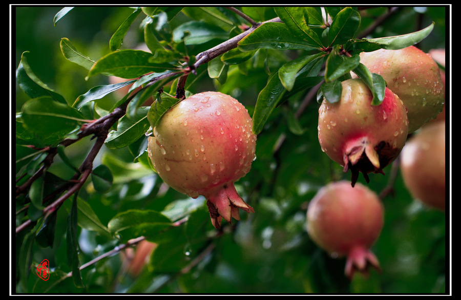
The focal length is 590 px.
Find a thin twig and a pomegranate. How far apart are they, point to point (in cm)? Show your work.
Thin twig: at (243, 16), depth ≈ 48.2 cm
Pomegranate: at (206, 151), depth ≈ 40.6 cm
Offset in the image plane ≈ 11.4 cm
Depth offset = 48.2 − 40.6 = 7.6 cm
Total distance = √(offset in the image plane² + depth offset²) = √(11.4² + 7.6²) = 13.7 cm
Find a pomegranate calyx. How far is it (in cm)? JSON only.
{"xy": [361, 158], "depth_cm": 39.6}
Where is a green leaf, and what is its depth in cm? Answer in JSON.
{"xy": [73, 245], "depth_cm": 44.9}
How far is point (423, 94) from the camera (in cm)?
43.9
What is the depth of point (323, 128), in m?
0.412
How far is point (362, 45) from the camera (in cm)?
43.2
